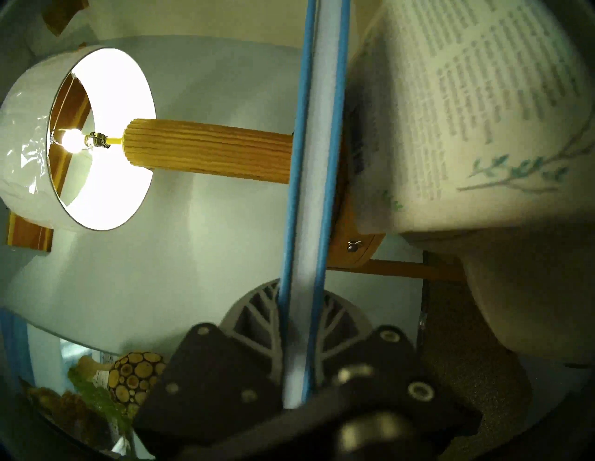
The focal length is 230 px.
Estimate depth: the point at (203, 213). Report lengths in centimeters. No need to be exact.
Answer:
85 centimeters
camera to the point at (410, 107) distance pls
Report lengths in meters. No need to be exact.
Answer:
0.10 meters
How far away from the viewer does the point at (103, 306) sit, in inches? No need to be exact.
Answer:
29 inches
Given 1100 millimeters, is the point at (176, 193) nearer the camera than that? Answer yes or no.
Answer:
Yes
